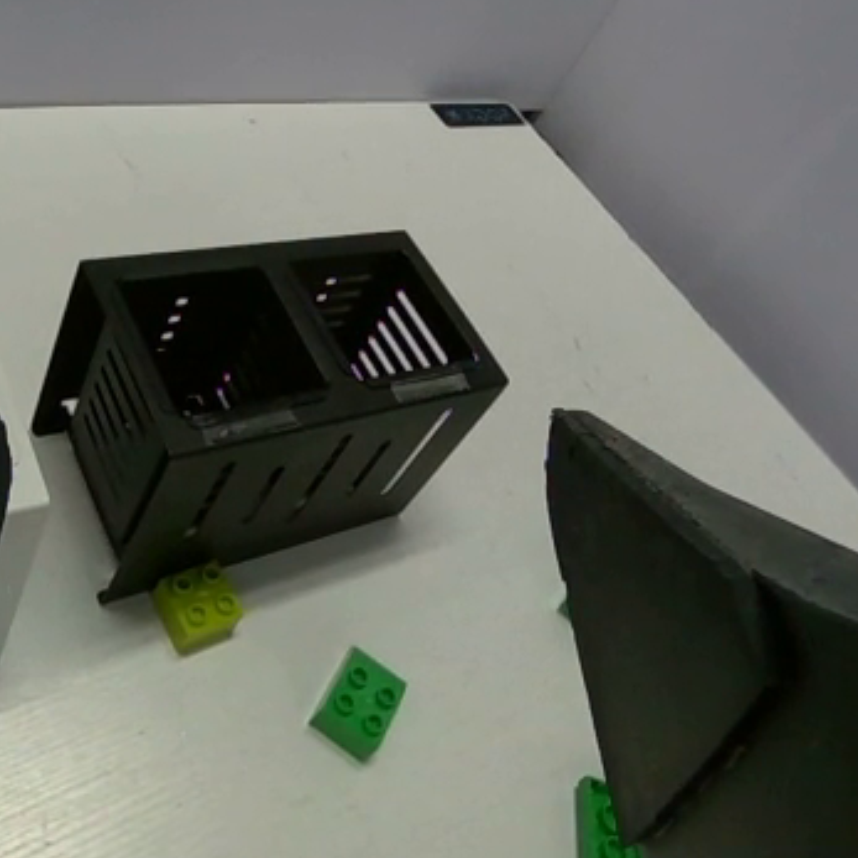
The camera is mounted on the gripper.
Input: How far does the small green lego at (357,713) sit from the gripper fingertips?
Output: around 352 mm
